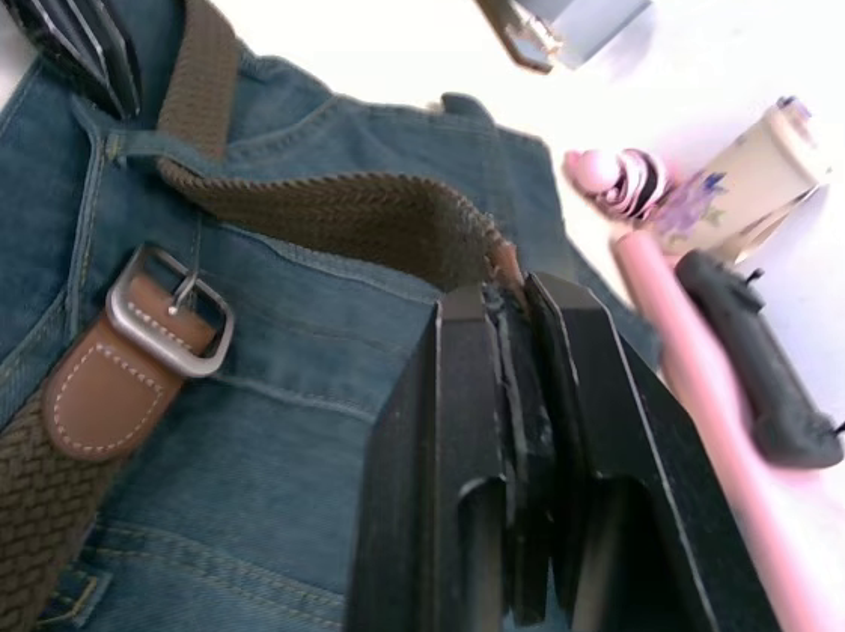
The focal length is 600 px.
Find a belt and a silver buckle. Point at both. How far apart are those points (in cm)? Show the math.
Belt: pixel (101, 401), depth ≈ 17.2 cm
Silver buckle: pixel (186, 363), depth ≈ 19.0 cm
Gap in the image plane ≈ 1.8 cm
Depth gap = 19.0 − 17.2 = 1.8 cm
Total distance = √(gap in the image plane² + depth gap²) = √(1.8² + 1.8²) = 2.5 cm
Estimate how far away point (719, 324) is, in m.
0.520
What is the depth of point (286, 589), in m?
0.198
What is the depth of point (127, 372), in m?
0.180
